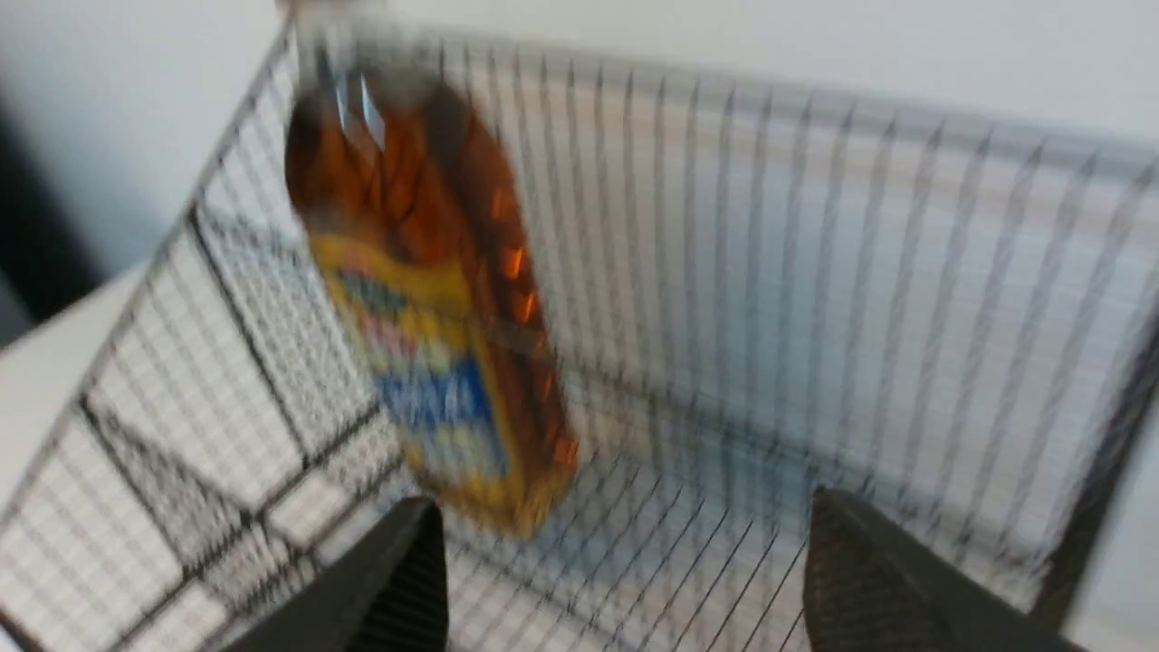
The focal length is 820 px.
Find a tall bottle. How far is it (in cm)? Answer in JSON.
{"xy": [400, 182], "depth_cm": 28.0}
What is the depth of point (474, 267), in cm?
30.8
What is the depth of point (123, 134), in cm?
69.9
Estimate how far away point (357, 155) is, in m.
0.276
